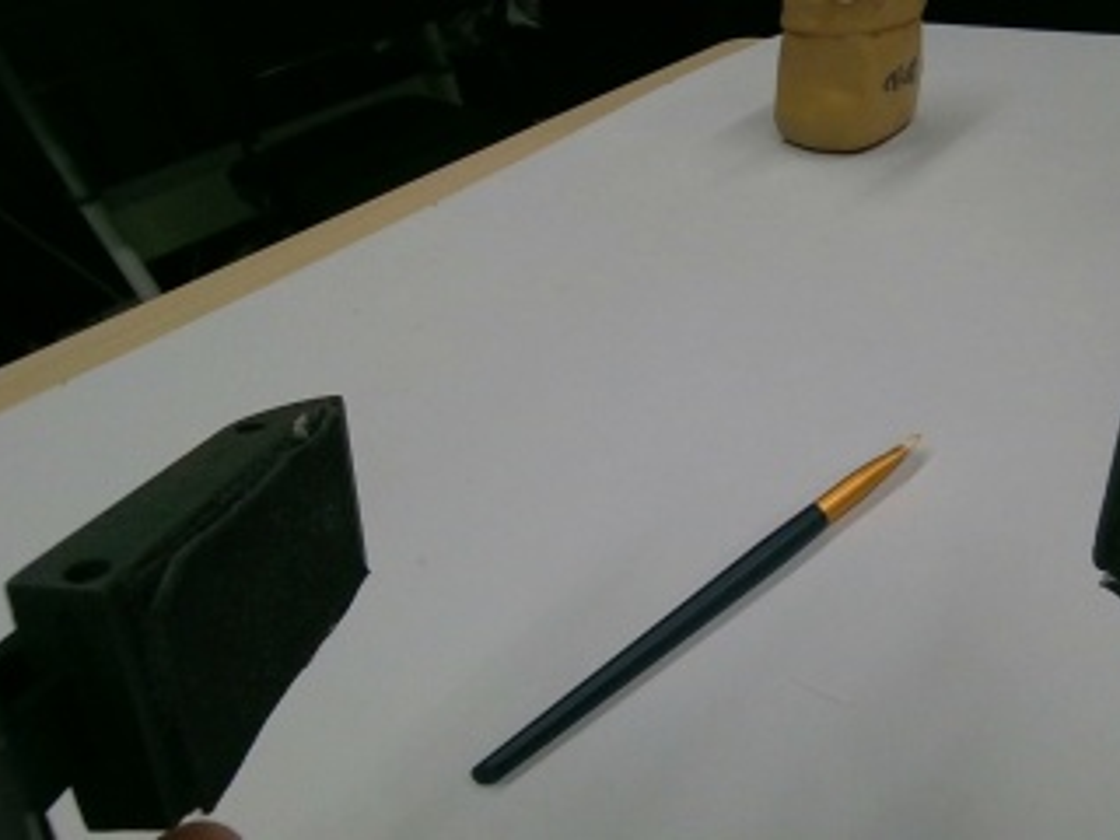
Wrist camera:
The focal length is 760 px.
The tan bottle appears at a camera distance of 15.0 in.
